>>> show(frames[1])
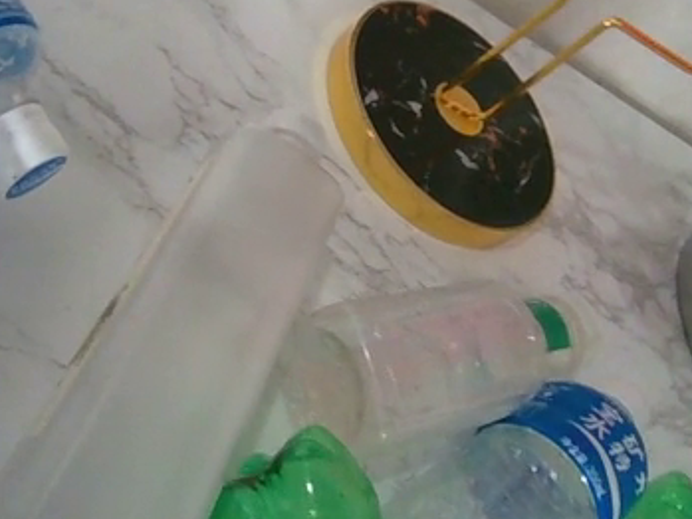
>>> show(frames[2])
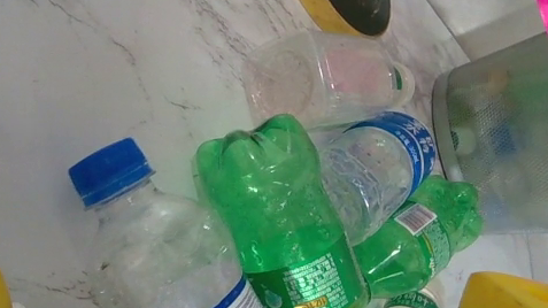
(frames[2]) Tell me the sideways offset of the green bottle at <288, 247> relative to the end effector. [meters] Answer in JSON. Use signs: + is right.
{"right_m": 0.025}
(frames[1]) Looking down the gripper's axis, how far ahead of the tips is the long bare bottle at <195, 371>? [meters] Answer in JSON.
{"result_m": 0.113}
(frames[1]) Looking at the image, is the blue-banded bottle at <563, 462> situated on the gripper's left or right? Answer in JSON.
{"result": "right"}
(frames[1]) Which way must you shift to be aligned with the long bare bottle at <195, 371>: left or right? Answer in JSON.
{"result": "left"}
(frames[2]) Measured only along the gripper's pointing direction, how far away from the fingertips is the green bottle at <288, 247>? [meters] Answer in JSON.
{"result_m": 0.095}
